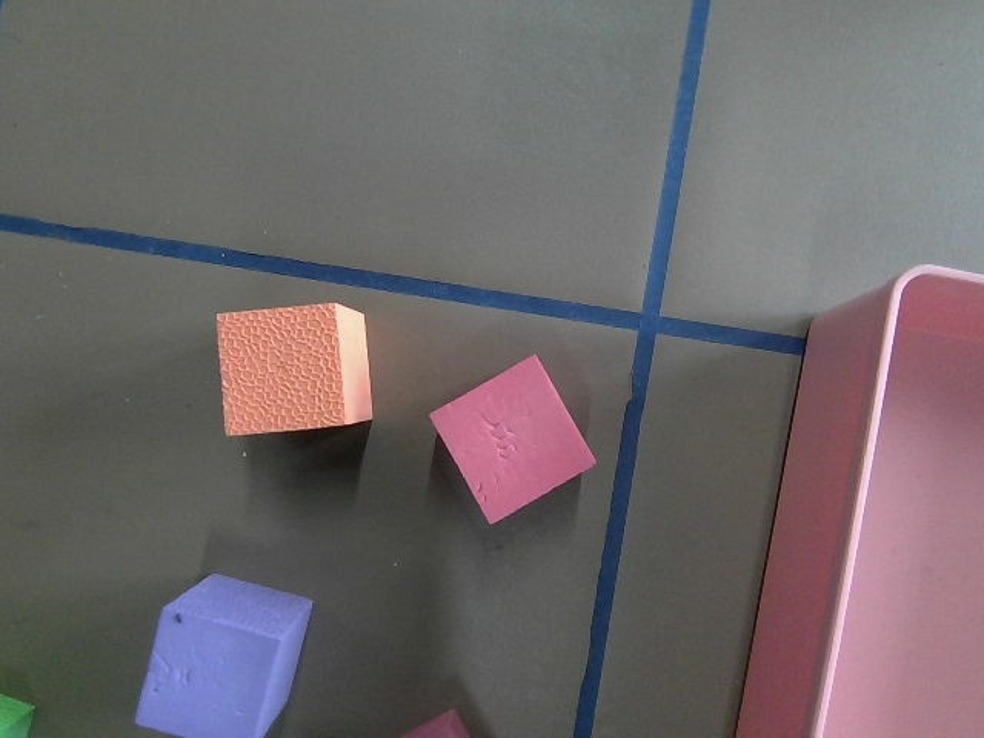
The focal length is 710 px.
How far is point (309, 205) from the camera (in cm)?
40.4
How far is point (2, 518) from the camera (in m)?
0.407
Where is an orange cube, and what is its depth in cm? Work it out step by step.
Location: (292, 369)
Edge pixels: (289, 306), (300, 432)
Size in the image = √((300 - 289)² + (432 - 306)²) = 126 px
Physical size ≈ 6.1 cm
Distance = focal length × physical size / size in the image = 710 × 6.1 / 126 = 34.4 cm
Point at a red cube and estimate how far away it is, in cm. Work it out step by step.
Location: (509, 437)
Edge pixels: (481, 385), (545, 495)
Size in the image = √((545 - 481)² + (495 - 385)²) = 127 px
Physical size ≈ 6.1 cm
Distance = focal length × physical size / size in the image = 710 × 6.1 / 127 = 34.1 cm
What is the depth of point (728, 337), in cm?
39.6
